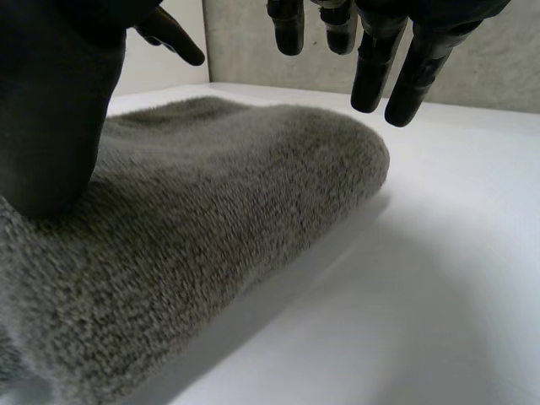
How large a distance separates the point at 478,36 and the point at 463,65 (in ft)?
0.15

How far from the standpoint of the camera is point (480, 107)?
21.66 inches

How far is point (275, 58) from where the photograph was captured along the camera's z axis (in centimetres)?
80.0

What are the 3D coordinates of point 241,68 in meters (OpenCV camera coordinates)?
(-0.067, -0.350, 0.885)

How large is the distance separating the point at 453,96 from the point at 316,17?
0.32 m

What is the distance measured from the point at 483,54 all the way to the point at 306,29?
1.150ft

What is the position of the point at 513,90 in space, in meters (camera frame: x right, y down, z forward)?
(0.385, -0.171, 0.515)

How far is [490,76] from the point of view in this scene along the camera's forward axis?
529 millimetres

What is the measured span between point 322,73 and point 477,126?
0.37m

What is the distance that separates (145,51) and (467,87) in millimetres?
700

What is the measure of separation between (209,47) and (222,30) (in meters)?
0.07

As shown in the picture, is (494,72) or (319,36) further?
(319,36)

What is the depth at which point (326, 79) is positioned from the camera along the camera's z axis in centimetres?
72.7

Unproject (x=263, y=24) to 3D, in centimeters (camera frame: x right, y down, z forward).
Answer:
(-0.8, -41.8, 79.0)

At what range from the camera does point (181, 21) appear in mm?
853

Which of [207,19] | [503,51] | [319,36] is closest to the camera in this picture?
[503,51]

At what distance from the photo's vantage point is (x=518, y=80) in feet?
1.66

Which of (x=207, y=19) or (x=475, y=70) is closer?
(x=475, y=70)

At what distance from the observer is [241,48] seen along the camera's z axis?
0.86 metres

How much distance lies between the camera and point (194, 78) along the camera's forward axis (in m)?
0.93

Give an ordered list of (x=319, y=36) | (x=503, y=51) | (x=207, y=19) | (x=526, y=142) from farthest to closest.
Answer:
(x=207, y=19) → (x=319, y=36) → (x=503, y=51) → (x=526, y=142)

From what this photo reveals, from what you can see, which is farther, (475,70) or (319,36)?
(319,36)

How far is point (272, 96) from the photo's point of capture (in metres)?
0.70
